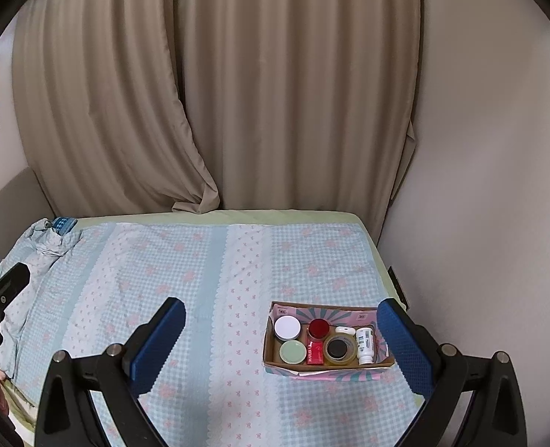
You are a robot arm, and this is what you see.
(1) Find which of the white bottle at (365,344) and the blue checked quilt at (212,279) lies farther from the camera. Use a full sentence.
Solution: Ranking the white bottle at (365,344) and the blue checked quilt at (212,279) by depth, the farther comes out as the blue checked quilt.
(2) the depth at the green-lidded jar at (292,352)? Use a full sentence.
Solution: From where the picture was taken, the green-lidded jar at (292,352) is about 493 mm away.
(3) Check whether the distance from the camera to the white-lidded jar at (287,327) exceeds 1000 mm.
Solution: nope
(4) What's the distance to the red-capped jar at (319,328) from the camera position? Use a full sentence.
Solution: The red-capped jar at (319,328) has a depth from the camera of 527 mm.
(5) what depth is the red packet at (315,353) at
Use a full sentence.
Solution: The red packet at (315,353) has a depth from the camera of 492 mm.
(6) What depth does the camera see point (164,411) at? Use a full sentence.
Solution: From where the picture was taken, point (164,411) is about 367 mm away.
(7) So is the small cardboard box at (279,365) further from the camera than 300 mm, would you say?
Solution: yep
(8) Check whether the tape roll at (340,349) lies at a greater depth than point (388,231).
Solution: nope
